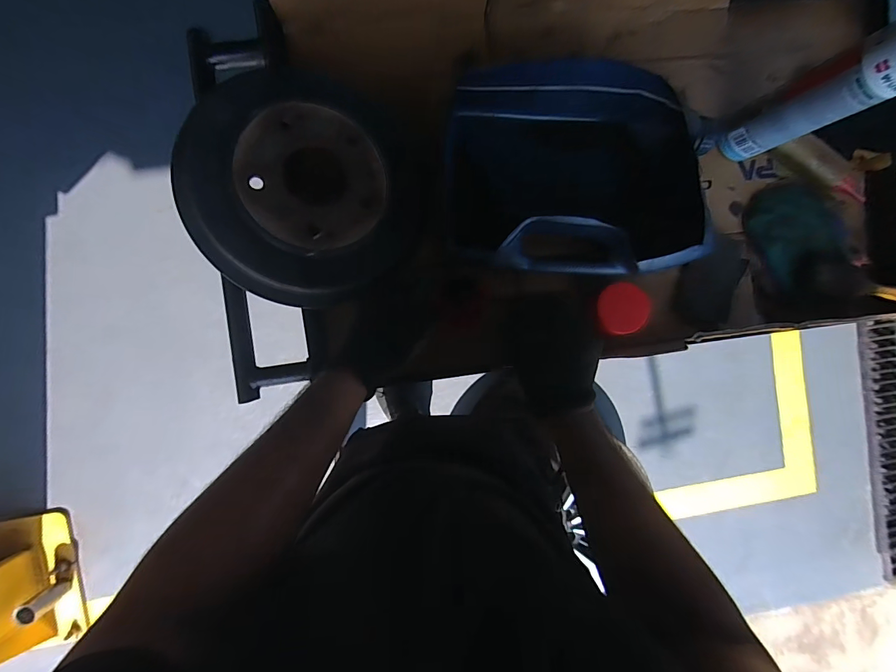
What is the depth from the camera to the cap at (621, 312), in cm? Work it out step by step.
Opposite edges: (597, 308), (652, 308)
Actual size parallel to the image plane ~ 6.6 cm
Apparent size = 652 - 597 = 55 px
Focal length ~ 410 px
Distance = focal length * actual size / apparent size = 410 * 6.6 / 55 = 49.2 cm
